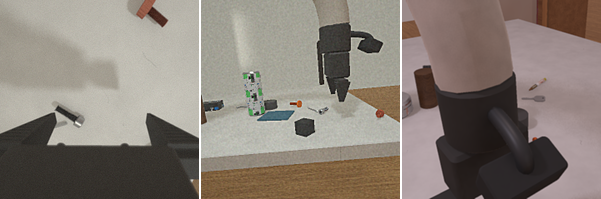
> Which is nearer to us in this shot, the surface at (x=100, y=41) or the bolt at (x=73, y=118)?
surface at (x=100, y=41)
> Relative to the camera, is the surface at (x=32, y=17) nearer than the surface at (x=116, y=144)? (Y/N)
Y
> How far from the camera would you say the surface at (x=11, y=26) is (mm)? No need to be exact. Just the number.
152
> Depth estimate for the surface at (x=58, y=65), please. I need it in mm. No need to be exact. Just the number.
164
